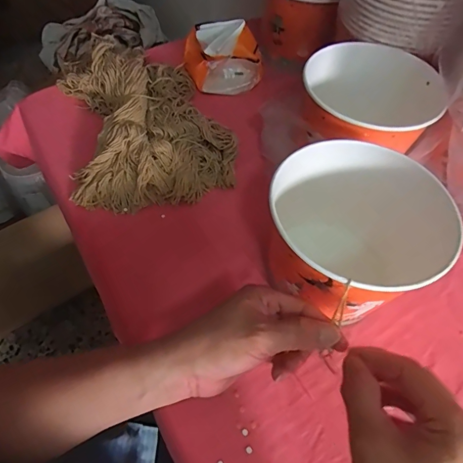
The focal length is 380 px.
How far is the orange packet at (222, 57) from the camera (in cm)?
64.4
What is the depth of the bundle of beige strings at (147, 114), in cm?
58.0
